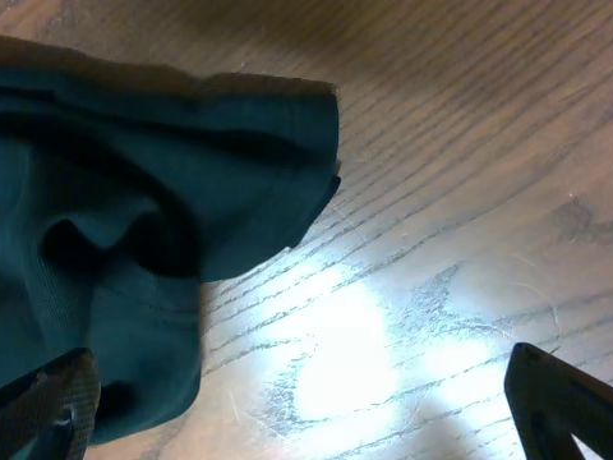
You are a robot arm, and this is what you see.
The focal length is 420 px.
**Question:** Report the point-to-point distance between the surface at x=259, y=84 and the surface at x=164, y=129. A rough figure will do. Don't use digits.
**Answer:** forty-six millimetres

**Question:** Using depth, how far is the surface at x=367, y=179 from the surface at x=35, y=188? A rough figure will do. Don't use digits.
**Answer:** one hundred forty-six millimetres

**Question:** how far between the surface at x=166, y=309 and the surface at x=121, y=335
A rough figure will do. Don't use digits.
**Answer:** twenty-seven millimetres

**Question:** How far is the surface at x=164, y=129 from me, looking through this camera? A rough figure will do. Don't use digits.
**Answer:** one hundred seventy-eight millimetres

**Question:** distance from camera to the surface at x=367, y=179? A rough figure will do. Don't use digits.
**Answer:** one hundred eighty-two millimetres

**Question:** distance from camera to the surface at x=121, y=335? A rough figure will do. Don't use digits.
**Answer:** two hundred millimetres

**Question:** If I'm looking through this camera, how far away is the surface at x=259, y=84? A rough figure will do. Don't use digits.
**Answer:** one hundred seventy-two millimetres

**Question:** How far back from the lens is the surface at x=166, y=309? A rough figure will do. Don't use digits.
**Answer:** one hundred ninety-seven millimetres

